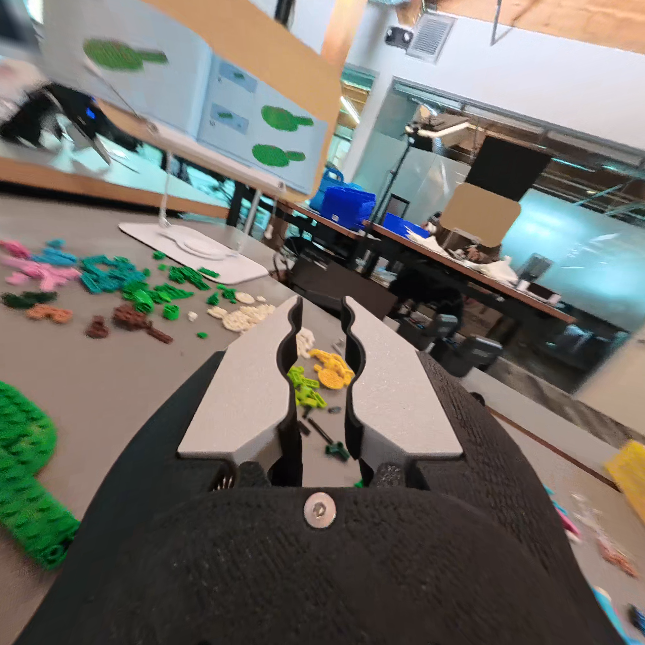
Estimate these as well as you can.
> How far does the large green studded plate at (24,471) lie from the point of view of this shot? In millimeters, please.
The camera is 138 millimeters from the large green studded plate at (24,471).
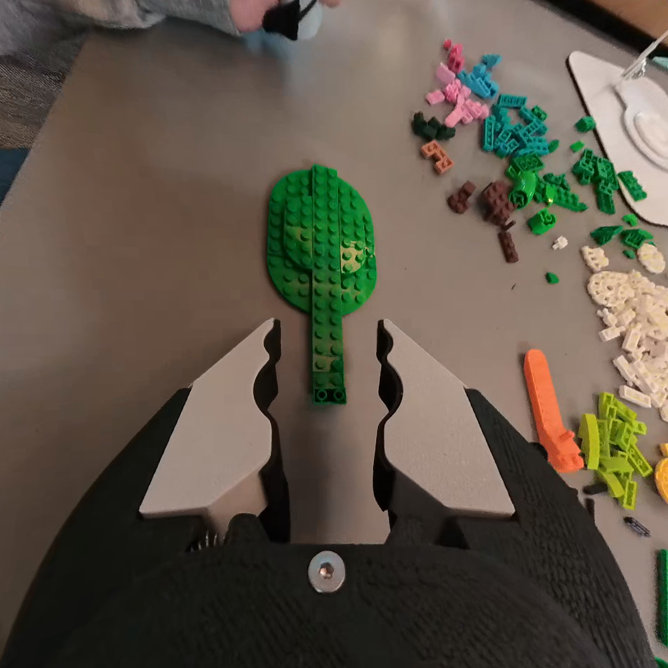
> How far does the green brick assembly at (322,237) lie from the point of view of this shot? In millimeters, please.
The camera is 180 millimeters from the green brick assembly at (322,237).
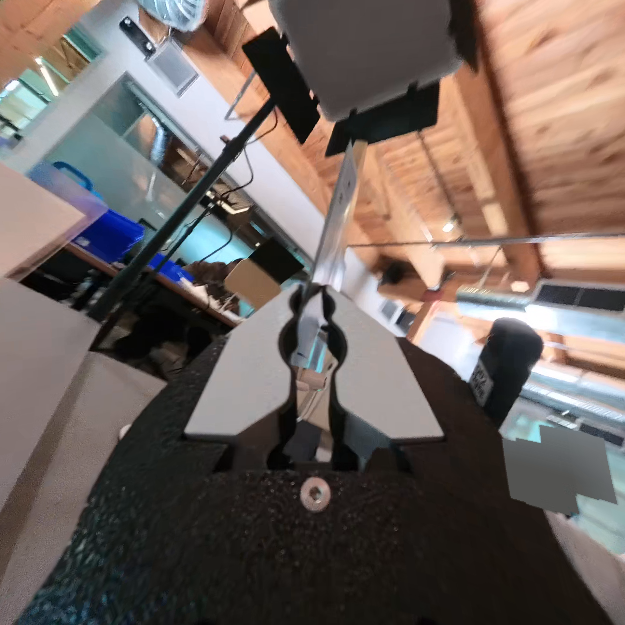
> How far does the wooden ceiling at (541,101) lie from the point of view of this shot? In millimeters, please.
The camera is 1969 millimeters from the wooden ceiling at (541,101).
